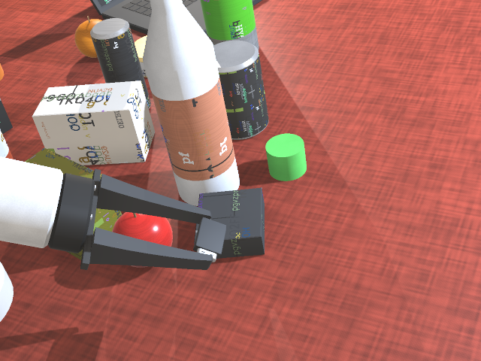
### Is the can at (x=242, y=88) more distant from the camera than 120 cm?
no

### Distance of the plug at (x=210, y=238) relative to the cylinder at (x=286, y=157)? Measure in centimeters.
21.9 cm

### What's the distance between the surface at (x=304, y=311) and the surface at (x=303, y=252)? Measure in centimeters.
8.1 cm

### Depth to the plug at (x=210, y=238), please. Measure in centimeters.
63.4 cm

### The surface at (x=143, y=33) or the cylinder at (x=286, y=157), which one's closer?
the cylinder at (x=286, y=157)

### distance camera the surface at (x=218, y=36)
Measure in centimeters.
105.2 cm

